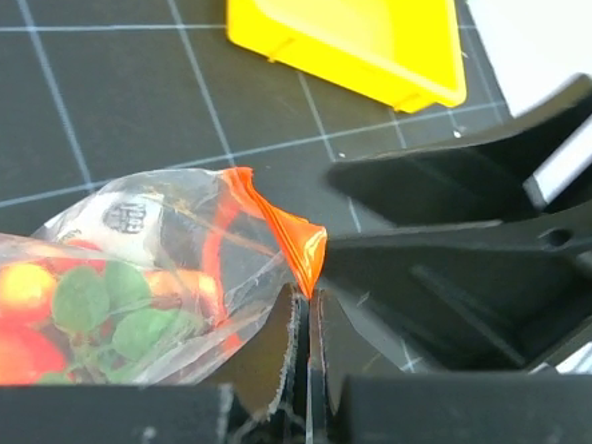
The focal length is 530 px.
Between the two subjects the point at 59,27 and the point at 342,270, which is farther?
the point at 59,27

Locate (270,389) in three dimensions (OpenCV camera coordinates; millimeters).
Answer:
(-4, 25, 78)

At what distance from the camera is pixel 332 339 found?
10.2 cm

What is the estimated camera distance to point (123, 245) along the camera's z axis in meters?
0.236

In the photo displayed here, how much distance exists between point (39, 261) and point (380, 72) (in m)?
0.317

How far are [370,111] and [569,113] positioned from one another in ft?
1.055

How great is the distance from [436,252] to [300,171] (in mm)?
287

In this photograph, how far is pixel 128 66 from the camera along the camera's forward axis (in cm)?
37.6

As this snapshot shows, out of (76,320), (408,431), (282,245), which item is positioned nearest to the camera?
(408,431)

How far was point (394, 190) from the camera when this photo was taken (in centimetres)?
23.2

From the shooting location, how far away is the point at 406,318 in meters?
0.180

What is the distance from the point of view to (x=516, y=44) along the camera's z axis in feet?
2.332

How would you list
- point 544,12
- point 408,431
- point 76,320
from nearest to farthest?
point 408,431 → point 76,320 → point 544,12

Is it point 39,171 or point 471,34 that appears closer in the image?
point 39,171

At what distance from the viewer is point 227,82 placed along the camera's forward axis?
1.389 feet

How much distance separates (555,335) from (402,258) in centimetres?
5.4

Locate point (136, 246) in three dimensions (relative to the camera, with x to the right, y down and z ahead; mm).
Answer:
(-69, 11, 233)

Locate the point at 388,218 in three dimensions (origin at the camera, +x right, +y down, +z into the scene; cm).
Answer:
(4.2, -0.1, 24.0)

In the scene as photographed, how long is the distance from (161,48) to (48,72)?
8.6 cm

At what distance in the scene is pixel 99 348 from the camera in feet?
0.773

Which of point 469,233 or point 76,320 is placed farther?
point 76,320

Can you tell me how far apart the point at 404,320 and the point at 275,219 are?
0.216 feet

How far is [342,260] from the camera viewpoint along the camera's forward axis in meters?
0.172
